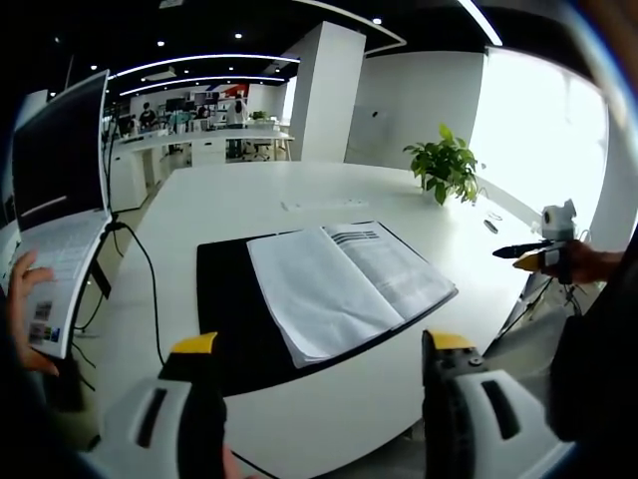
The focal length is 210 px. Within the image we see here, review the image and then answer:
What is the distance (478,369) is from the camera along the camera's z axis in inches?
2.18

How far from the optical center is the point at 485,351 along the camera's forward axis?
25.2cm

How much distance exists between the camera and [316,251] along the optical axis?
436 millimetres

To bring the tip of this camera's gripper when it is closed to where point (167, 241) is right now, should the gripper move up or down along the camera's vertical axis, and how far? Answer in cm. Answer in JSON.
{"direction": "up", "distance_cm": 5.3}

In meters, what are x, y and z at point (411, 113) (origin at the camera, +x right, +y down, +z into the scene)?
(1.311, -1.850, 2.480)

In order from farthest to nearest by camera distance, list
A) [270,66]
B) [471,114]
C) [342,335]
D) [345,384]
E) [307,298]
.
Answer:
[270,66]
[471,114]
[307,298]
[342,335]
[345,384]

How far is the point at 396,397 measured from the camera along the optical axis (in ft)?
0.660

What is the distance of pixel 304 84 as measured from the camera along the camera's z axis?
238.4 cm

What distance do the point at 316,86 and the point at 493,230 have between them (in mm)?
2661

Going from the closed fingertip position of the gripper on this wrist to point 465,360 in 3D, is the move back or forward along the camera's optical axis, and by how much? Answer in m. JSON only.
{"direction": "back", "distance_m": 0.051}

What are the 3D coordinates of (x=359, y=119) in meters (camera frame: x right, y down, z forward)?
(0.663, -2.119, 3.239)

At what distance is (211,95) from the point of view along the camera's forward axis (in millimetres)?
3485

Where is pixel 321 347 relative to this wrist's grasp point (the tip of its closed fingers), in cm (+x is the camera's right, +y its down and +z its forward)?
(-0.4, 8.7, 14.2)

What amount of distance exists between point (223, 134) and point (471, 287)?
109.74 inches

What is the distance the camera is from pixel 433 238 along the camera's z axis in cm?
58.4

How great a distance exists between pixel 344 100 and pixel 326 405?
3239mm

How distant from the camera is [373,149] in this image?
3.264 meters

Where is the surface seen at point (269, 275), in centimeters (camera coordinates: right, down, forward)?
(-9.3, 6.5, 36.3)

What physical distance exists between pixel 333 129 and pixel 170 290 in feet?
9.975

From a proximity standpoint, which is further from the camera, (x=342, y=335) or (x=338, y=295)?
(x=338, y=295)

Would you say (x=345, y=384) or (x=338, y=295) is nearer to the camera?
(x=345, y=384)

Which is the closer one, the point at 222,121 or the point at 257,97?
the point at 222,121

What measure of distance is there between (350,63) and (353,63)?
5.4 centimetres

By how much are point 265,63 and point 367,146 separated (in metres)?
4.780

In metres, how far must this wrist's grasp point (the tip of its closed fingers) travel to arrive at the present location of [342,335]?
0.181

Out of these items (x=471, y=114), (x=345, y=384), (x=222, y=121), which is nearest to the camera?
(x=345, y=384)

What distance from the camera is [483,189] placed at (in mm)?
1778
